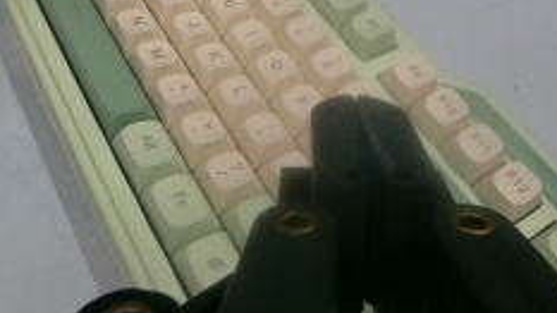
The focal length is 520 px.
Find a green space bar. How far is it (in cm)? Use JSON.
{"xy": [120, 108], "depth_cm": 17.5}
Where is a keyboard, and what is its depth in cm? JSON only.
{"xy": [199, 25], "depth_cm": 20.5}
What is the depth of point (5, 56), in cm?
21.3
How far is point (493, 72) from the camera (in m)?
0.27
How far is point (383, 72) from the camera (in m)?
0.21
